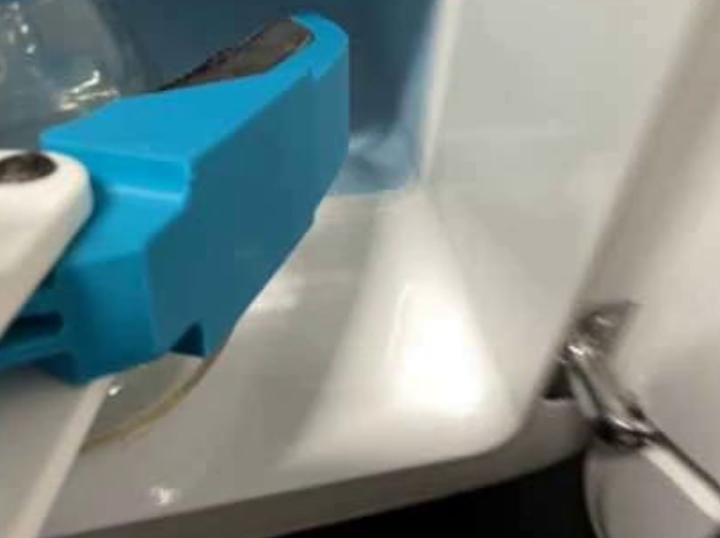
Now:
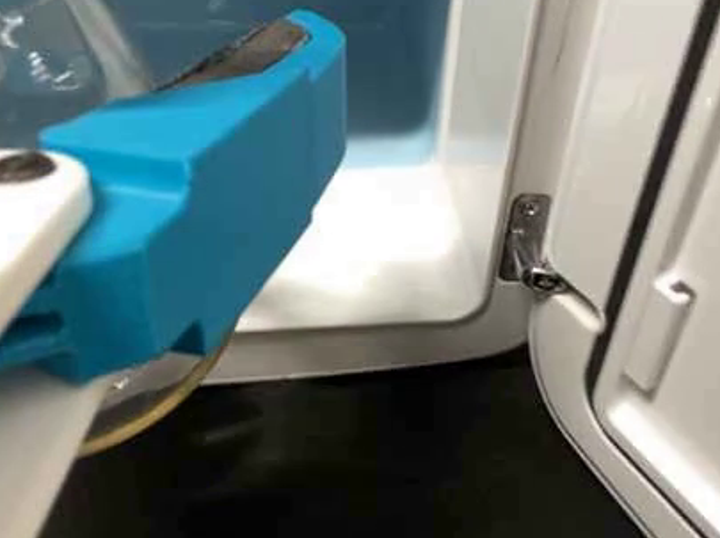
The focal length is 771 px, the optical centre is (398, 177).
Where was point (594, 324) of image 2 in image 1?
[719, 511]
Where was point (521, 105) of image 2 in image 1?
[624, 201]
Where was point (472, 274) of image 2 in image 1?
[500, 386]
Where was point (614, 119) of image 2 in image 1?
out of view
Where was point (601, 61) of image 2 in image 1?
out of view
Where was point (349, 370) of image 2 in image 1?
[326, 525]
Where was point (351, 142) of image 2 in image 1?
hidden
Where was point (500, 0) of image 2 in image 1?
[572, 11]
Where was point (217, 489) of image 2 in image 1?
out of view
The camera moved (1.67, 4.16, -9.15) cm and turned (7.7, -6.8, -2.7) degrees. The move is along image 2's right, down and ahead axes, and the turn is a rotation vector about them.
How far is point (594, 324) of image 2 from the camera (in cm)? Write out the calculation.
In image 1: (719, 511)
Lens distortion: small
Corrected for the turn = (719, 511) rotated by (-7.7, 6.8, 2.7) degrees = (841, 688)
Parallax in y = 688 − 324 = 364 px
Pixels from centre = 688 − 177 = 511 px
Depth = (focal length × move down − pixels from centre × move ahead) ÷ parallax = (771 × 4.16 − 511 × (-9.15)) ÷ 364 = (3207.36 − (-4675.65)) ÷ 364 = 7883.01 ÷ 364 = 21.7 cm
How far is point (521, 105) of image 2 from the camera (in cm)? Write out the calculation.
In image 1: (624, 201)
Lens distortion: small
Corrected for the turn = (624, 201) rotated by (-7.7, 6.8, 2.7) degrees = (728, 323)
Parallax in y = 323 − 105 = 218 px
Pixels from centre = 323 − 177 = 146 px
Depth = (focal length × move down − pixels from centre × move ahead) ÷ parallax = (771 × 4.16 − 146 × (-9.15)) ÷ 218 = (3207.36 − (-1335.9)) ÷ 218 = 4543.26 ÷ 218 = 20.8 cm
